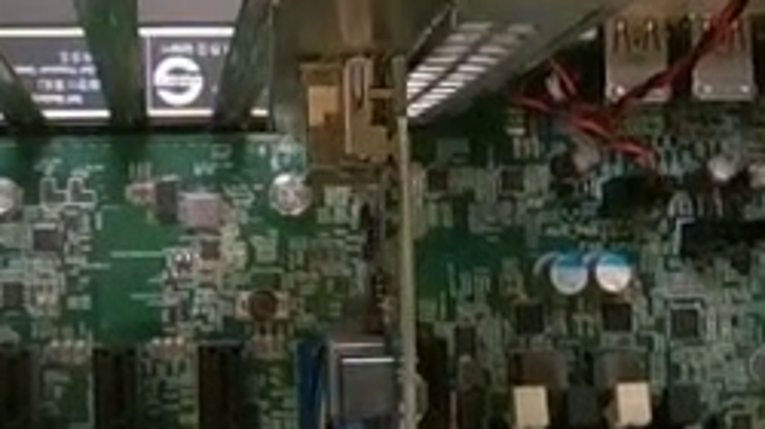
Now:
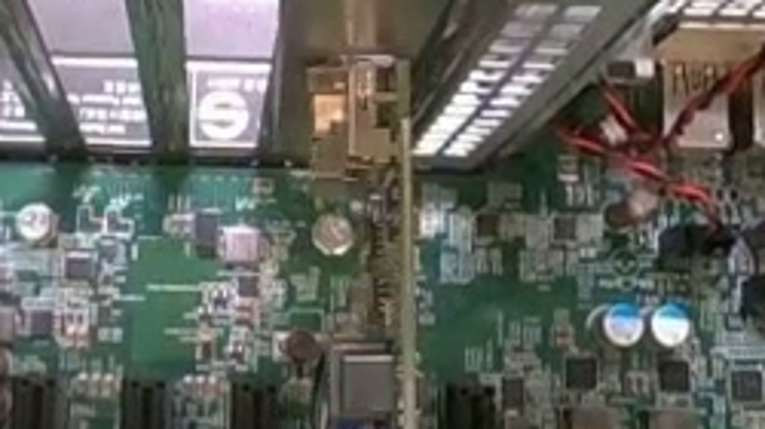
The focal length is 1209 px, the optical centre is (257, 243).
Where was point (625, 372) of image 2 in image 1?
[571, 315]
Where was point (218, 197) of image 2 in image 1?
[177, 164]
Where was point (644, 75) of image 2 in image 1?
[586, 39]
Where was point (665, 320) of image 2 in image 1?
[608, 267]
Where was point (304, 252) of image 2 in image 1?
[263, 214]
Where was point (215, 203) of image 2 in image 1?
[174, 170]
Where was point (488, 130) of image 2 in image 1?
[436, 101]
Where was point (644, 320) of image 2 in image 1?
[588, 268]
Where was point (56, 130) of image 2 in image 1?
[15, 109]
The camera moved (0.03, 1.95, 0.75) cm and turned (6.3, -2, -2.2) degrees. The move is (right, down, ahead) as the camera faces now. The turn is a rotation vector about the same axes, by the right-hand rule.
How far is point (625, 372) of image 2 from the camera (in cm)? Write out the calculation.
In image 1: (571, 315)
Lens distortion: small
Corrected for the turn = (571, 315) rotated by (-6.3, 2, 2.2) degrees = (615, 464)
Disparity in y = 464 - 372 = 92 px
Pixels from centre = 464 - 243 = 221 px
Depth = (focal length × move down - pixels from centre × move ahead) / disparity = (1209 × 1.95 - 221 × 0.75) / 92 = (2357.55 - 165.75) / 92 = 2191.8 / 92 = 23.8 cm
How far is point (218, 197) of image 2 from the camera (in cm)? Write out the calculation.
In image 1: (177, 164)
Lens distortion: small
Corrected for the turn = (177, 164) rotated by (-6.3, 2, 2.2) degrees = (220, 295)
Disparity in y = 295 - 197 = 98 px
Pixels from centre = 295 - 243 = 52 px
Depth = (focal length × move down - pixels from centre × move ahead) / disparity = (1209 × 1.95 - 52 × 0.75) / 98 = (2357.55 - 39) / 98 = 2318.55 / 98 = 23.7 cm
